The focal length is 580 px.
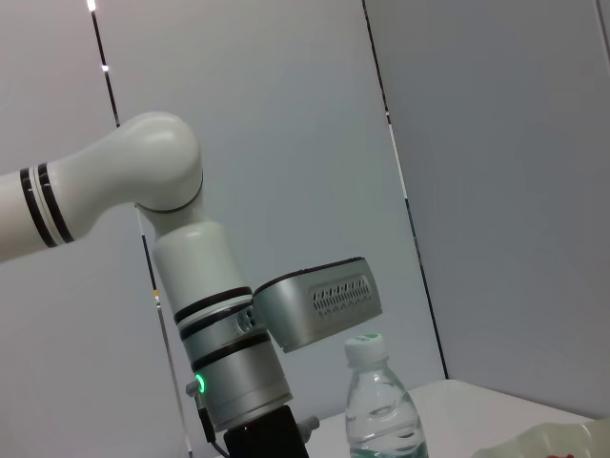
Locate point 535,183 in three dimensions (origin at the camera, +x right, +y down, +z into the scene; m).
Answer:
(0.254, -0.053, 0.661)

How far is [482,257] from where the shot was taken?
0.775 metres

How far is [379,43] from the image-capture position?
906mm

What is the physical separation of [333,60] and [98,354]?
549 mm

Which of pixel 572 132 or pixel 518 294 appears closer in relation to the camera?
pixel 572 132

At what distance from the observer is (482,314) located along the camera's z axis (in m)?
0.800

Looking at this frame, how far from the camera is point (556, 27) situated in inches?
23.30

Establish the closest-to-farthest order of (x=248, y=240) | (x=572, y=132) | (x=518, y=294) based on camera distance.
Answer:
(x=572, y=132) → (x=518, y=294) → (x=248, y=240)

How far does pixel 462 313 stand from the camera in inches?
33.20

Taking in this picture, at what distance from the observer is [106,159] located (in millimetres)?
380

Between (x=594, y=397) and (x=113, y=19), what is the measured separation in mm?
778

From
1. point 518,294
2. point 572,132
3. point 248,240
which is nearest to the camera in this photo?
point 572,132

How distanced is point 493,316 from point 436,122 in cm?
27.7

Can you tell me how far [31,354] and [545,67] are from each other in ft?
2.316

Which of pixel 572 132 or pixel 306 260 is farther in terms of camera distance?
pixel 306 260

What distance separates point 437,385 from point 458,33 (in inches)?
20.03

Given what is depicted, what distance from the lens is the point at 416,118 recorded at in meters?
0.851

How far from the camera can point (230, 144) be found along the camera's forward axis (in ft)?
2.776

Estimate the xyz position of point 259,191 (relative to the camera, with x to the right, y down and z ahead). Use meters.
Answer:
(-0.076, -0.057, 0.854)

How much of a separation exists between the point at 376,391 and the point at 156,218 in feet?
0.696

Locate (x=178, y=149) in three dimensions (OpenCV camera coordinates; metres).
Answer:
(-0.088, -0.054, 0.385)

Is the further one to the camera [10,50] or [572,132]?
[10,50]

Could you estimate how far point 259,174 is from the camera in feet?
2.808
